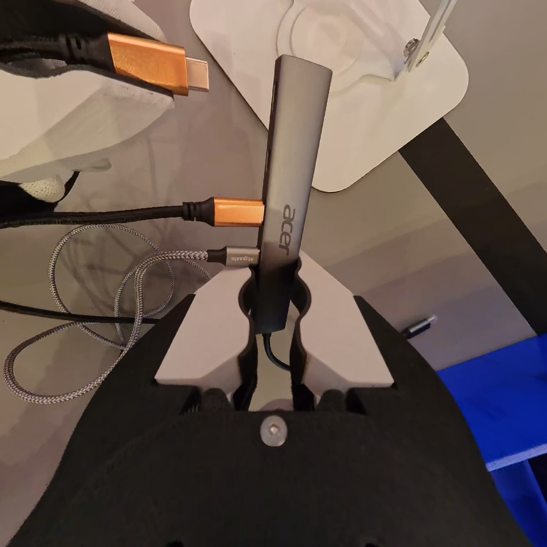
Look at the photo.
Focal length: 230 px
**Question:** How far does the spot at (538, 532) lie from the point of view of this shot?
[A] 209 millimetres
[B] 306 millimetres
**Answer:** [A]

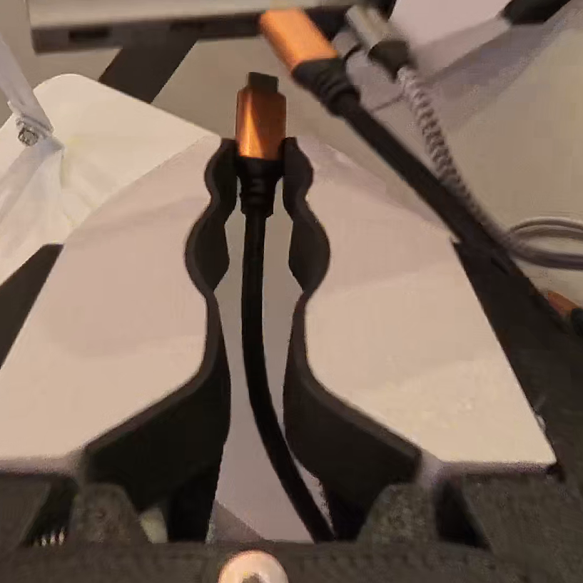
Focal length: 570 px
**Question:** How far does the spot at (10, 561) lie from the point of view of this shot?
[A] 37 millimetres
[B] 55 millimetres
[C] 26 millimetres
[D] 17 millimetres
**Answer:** [B]

